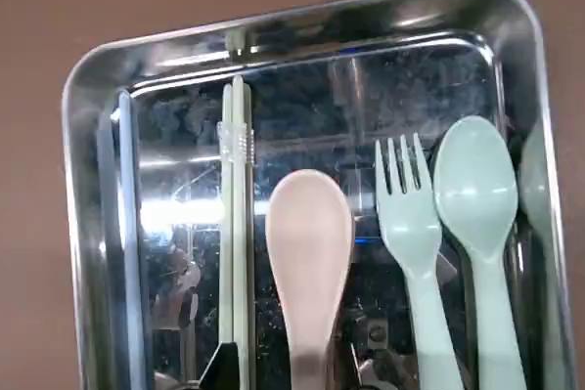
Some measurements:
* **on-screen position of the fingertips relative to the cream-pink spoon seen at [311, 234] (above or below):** Below.
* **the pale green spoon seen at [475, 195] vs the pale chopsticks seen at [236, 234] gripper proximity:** The pale chopsticks.
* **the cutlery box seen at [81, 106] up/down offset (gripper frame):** Up: 10.7 cm.
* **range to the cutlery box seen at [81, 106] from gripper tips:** 14.9 cm.
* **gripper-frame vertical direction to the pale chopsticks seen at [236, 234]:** Up.
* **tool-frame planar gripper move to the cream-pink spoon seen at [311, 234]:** Right: 0.9 cm, up: 5.0 cm.
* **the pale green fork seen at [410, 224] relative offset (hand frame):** Right: 5.0 cm, up: 5.5 cm, forward: 0.7 cm.
